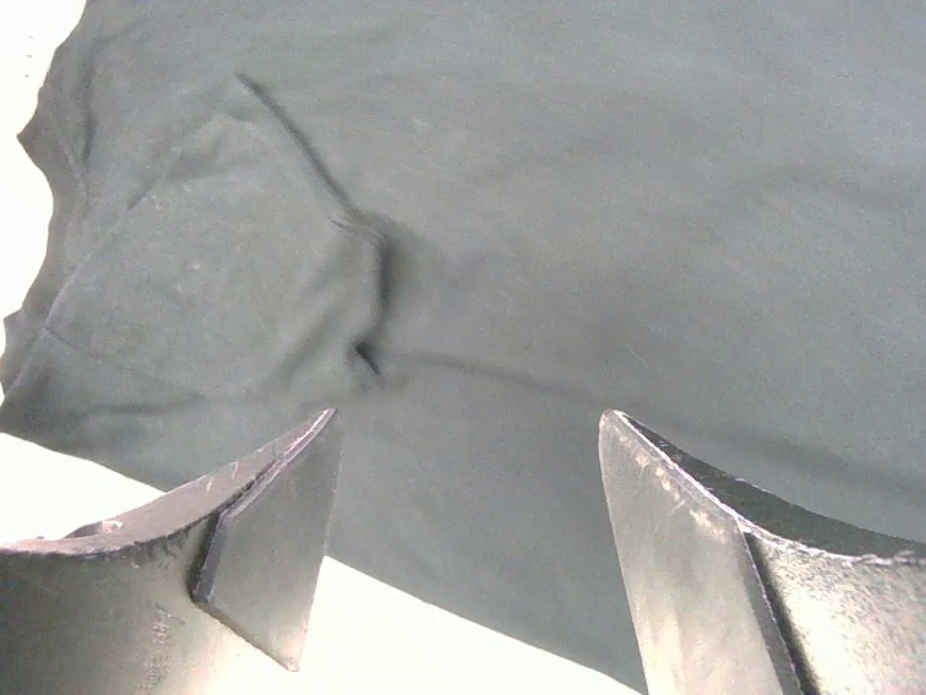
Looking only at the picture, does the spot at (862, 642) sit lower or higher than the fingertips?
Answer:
Lower.
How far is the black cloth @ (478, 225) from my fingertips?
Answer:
Approximately 5.5 inches.
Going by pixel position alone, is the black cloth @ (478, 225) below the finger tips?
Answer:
No.
